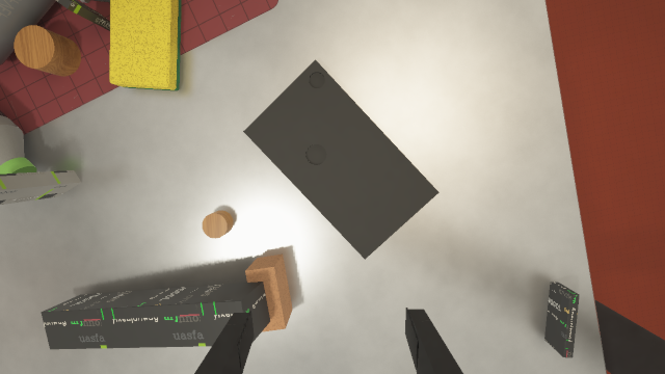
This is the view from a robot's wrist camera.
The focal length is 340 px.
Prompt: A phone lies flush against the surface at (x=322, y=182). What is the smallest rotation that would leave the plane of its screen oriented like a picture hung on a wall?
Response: ~90°

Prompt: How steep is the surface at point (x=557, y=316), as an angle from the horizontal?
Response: ~90°

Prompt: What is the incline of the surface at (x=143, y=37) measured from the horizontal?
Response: ~0°

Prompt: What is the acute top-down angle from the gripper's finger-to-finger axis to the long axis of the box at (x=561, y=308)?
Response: ~86°

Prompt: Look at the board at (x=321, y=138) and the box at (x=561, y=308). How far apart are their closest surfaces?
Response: ~16.1cm

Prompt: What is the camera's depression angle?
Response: ~84°

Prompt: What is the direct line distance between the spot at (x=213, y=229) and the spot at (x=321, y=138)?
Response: ~15.3cm

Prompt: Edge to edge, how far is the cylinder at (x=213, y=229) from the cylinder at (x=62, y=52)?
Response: ~21.8cm

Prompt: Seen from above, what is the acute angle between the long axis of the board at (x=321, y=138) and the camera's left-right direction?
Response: ~47°

